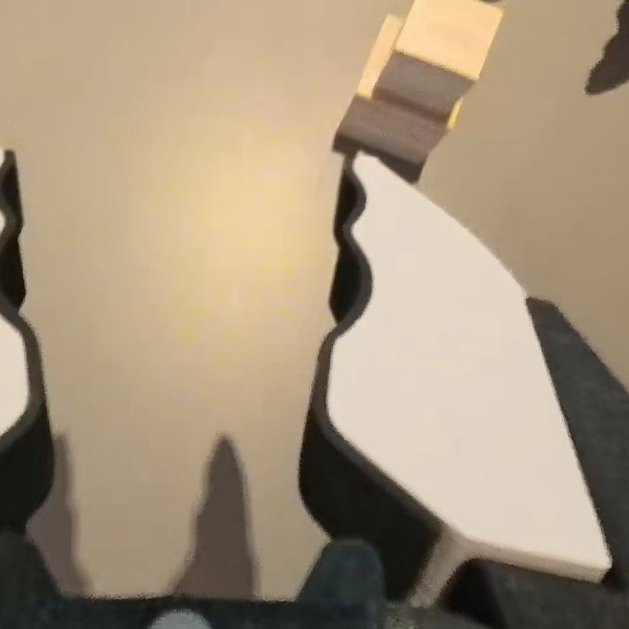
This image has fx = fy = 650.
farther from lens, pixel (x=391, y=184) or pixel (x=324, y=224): pixel (x=324, y=224)
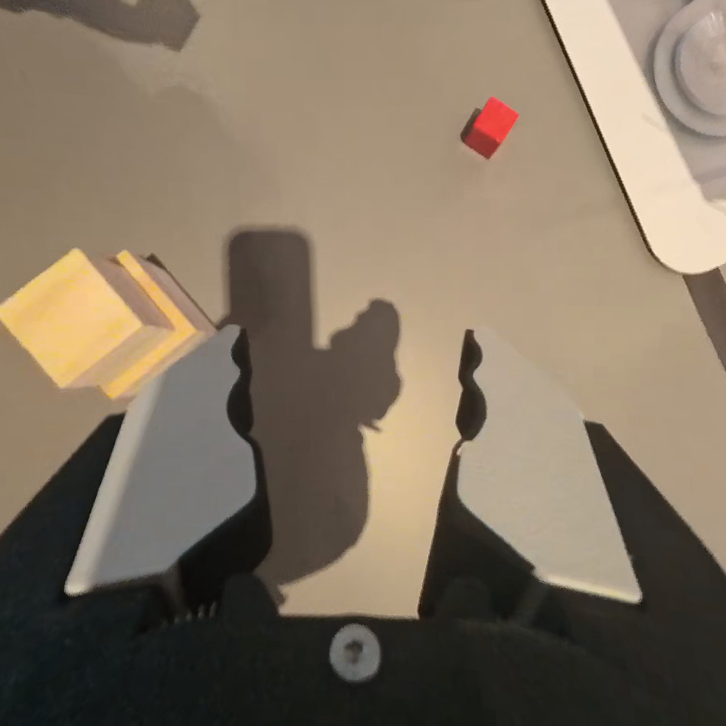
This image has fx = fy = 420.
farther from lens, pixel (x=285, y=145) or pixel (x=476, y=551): pixel (x=285, y=145)
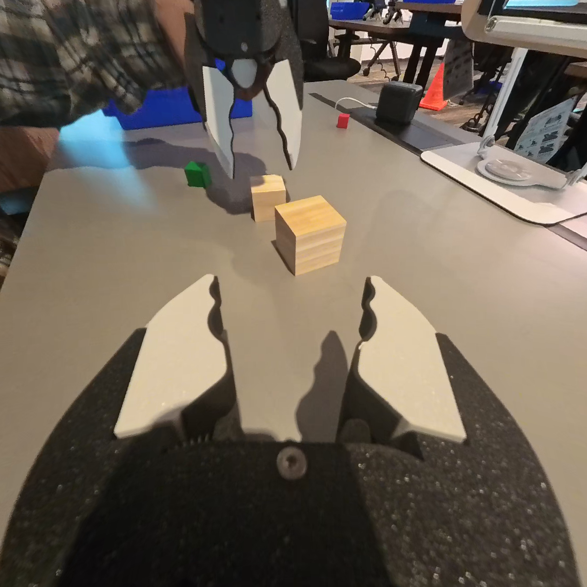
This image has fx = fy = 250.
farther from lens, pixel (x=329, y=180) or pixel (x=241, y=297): pixel (x=329, y=180)
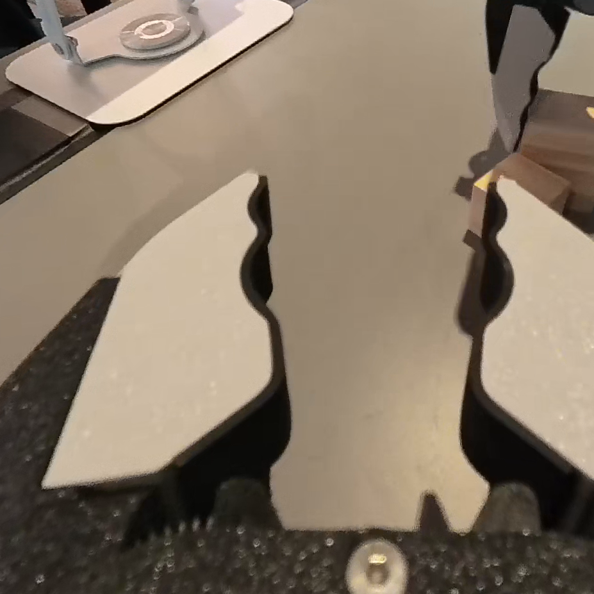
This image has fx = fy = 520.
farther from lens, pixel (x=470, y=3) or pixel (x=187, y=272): pixel (x=470, y=3)
